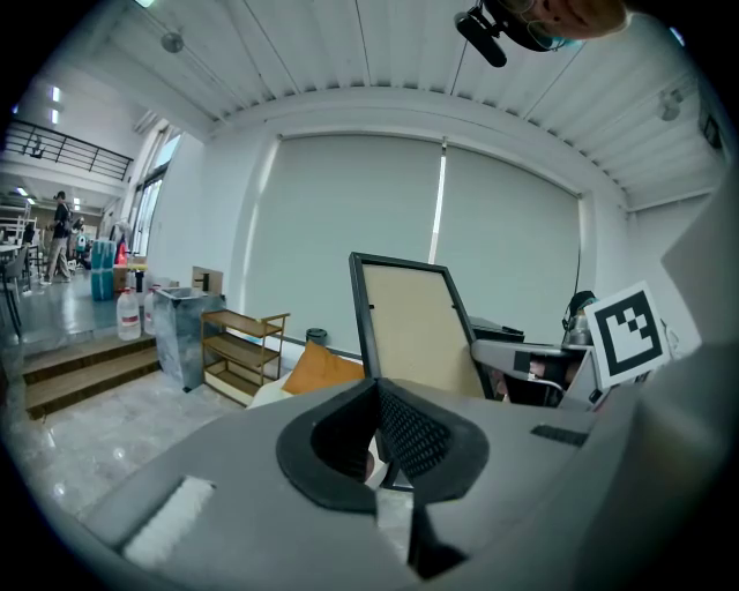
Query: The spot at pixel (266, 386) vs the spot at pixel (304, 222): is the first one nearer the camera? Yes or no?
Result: yes
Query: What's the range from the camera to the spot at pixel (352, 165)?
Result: 1.37 m
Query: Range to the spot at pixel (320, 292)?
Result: 1.50 m
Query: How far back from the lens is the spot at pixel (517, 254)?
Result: 1.28 m
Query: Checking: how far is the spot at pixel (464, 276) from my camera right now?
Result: 1.35 m
